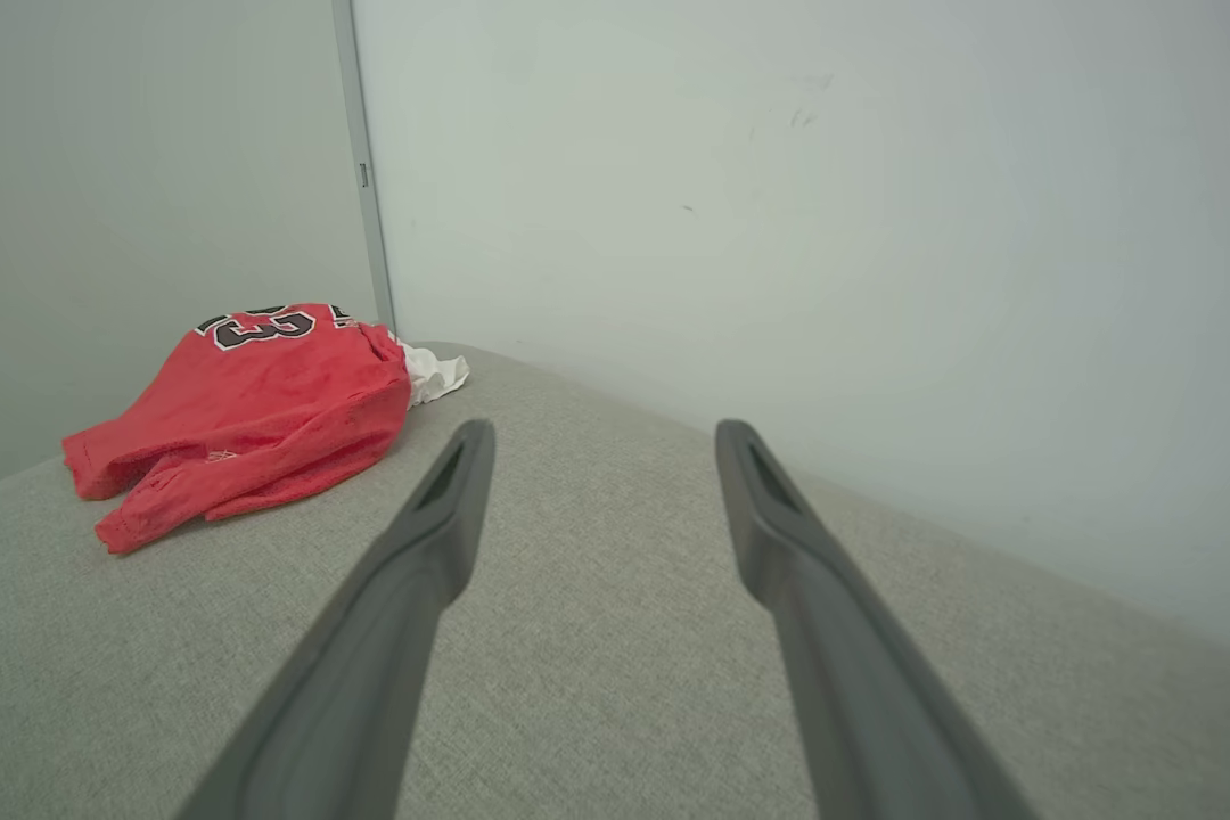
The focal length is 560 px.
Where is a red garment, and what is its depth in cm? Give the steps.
Location: (264, 417)
Edges: (70, 467), (403, 362)
Apparent span = sqrt((403 - 70)**2 + (467 - 362)**2) = 349 px
True span ~ 24.3 cm
Distance from the camera = focal length * true span / apparent span = 560 * 24.3 / 349 = 39.0 cm
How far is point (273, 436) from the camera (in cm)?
37.0
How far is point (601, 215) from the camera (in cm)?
66.1
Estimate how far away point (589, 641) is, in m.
0.273
